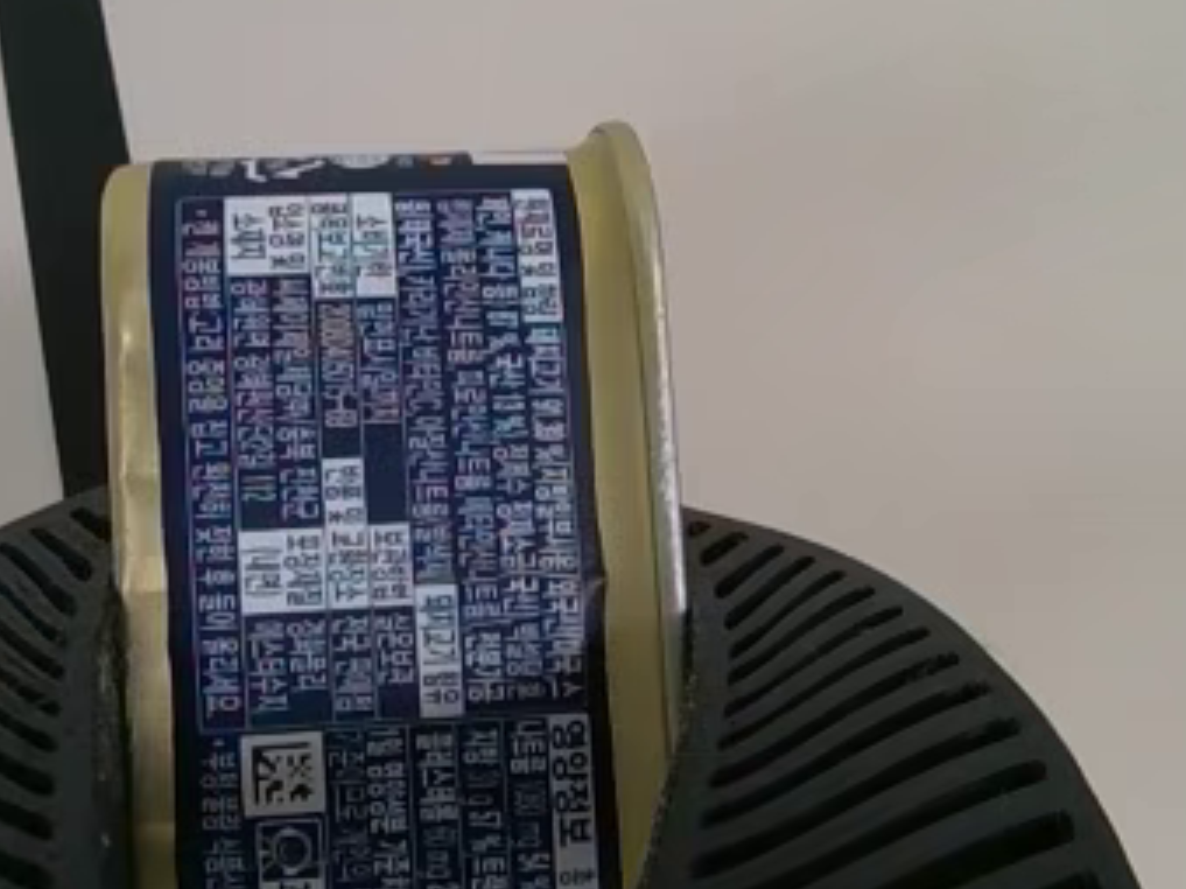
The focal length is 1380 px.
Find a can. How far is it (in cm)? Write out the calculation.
Pixel: (397, 495)
Edge pixels: (127, 648), (683, 619)
Span in the image = √((683 - 127)² + (648 - 619)²) = 557 px
Real span ≈ 4.4 cm
Depth = focal length × real span / span in the image = 1380 × 4.4 / 557 = 10.9 cm
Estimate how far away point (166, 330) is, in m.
0.111
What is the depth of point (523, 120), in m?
0.323
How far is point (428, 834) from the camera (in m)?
0.110
